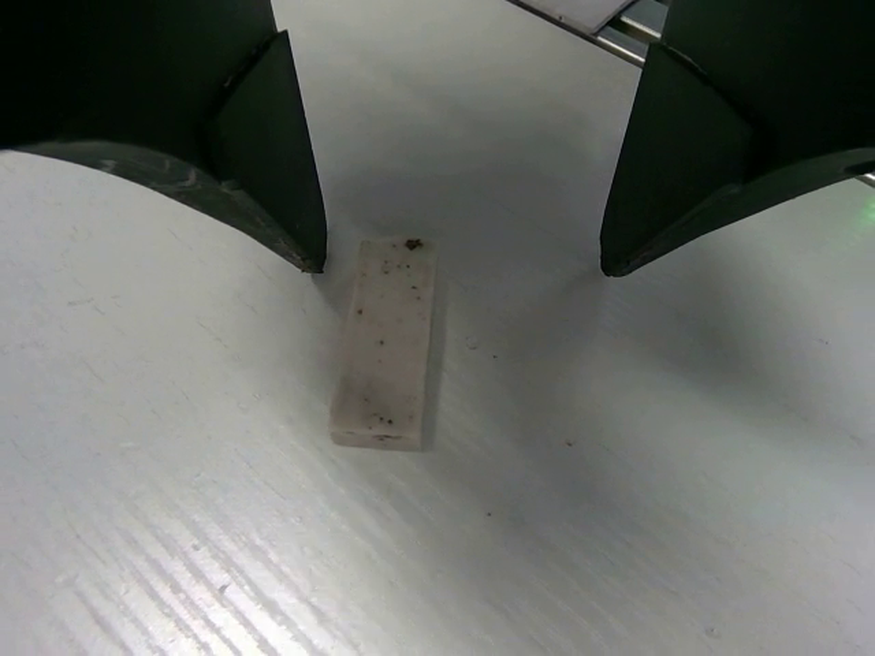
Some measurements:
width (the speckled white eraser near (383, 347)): 2.0 centimeters
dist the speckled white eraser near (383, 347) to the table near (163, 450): 5.6 centimeters
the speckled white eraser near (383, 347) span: 5.4 centimeters
